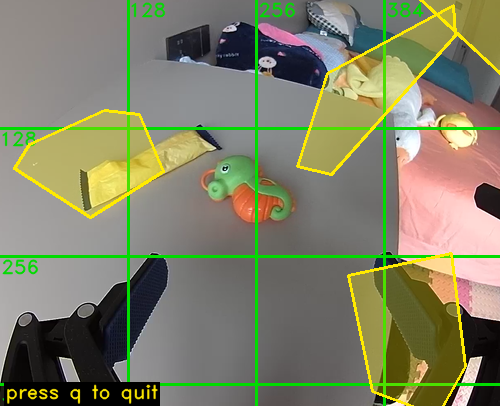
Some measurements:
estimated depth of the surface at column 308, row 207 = 22 centimeters
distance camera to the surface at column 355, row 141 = 29 centimeters
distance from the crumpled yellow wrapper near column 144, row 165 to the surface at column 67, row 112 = 26 centimeters
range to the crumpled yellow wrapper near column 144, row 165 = 22 centimeters
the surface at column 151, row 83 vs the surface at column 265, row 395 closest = the surface at column 265, row 395
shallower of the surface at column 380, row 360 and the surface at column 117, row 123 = the surface at column 380, row 360
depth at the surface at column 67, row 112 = 32 centimeters
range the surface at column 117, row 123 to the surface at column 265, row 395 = 34 centimeters
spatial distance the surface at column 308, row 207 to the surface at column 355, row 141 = 13 centimeters
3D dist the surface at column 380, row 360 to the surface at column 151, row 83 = 47 centimeters
